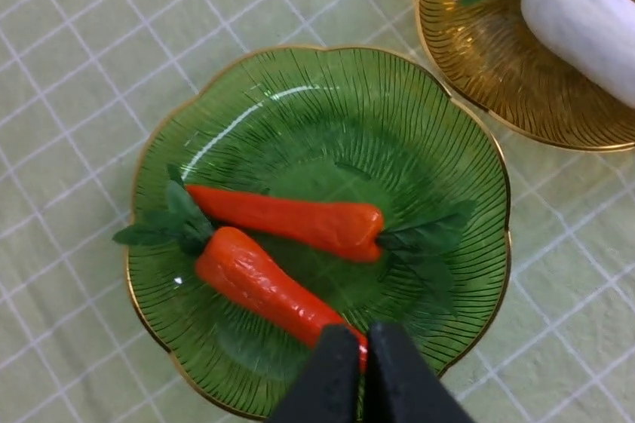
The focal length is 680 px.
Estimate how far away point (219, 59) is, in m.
0.51
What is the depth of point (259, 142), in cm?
47.7
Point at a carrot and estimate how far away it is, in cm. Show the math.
Position in the image: (238, 269)
Endpoints: (145, 212), (345, 321)
Size in pixels = √((345 − 145)² + (321 − 212)²) = 228 px
Real size ≈ 14.5 cm
Distance from the camera = focal length × real size ÷ size in pixels = 680 × 14.5 ÷ 228 = 43.2 cm
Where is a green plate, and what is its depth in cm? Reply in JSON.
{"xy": [315, 124], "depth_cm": 48.1}
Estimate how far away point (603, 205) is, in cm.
44.9
